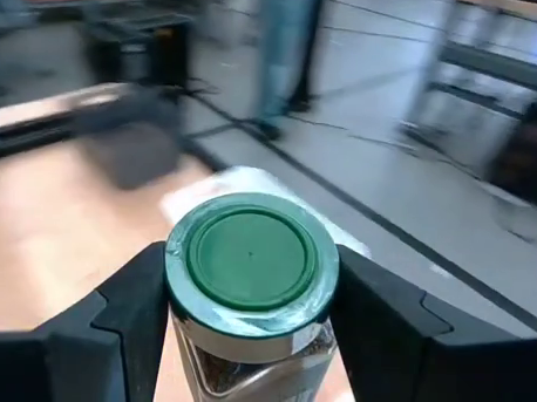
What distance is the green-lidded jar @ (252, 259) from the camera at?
Depth: 9.3 cm.
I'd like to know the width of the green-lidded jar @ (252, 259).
Probably around 4.0 cm.
